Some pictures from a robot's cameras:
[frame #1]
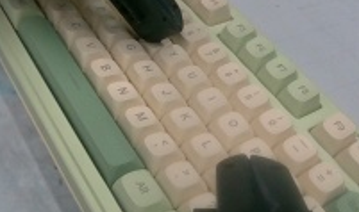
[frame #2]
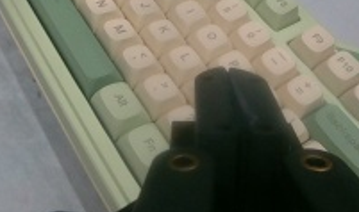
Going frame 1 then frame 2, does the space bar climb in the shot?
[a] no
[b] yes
[b]

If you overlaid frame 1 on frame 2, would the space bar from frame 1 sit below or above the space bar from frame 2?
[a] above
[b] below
[b]

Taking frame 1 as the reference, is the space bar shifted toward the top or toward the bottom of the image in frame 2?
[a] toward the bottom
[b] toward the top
[b]

